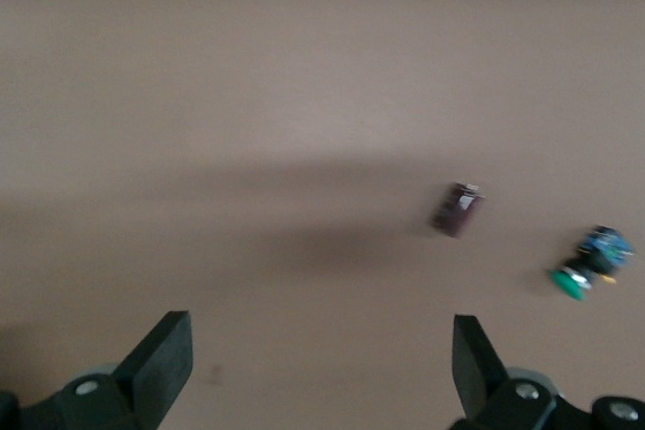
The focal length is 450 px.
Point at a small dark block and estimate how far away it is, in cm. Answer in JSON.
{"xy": [457, 209], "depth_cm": 44.9}
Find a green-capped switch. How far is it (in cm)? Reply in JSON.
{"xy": [591, 263], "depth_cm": 45.6}
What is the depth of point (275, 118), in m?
0.46
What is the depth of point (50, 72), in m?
0.46
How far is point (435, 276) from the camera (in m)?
0.47
